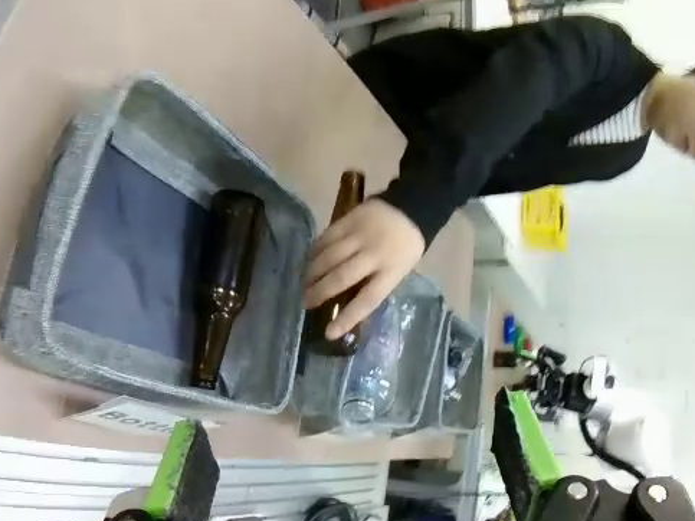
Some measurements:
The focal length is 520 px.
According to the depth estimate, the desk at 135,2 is 44.1 cm from the camera.
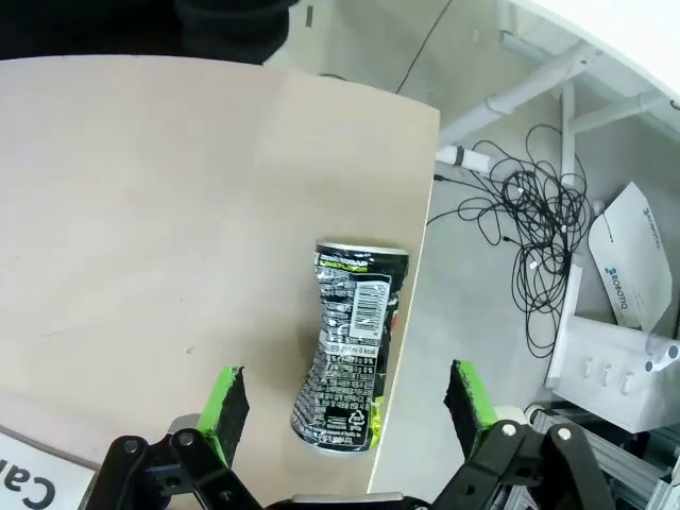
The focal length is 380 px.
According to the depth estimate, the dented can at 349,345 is 18.7 cm from the camera.
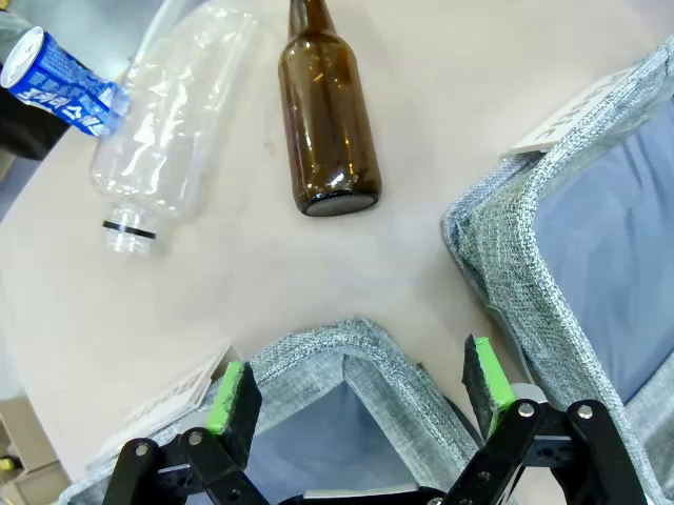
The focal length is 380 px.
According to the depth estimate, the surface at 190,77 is 29.3 cm from the camera.
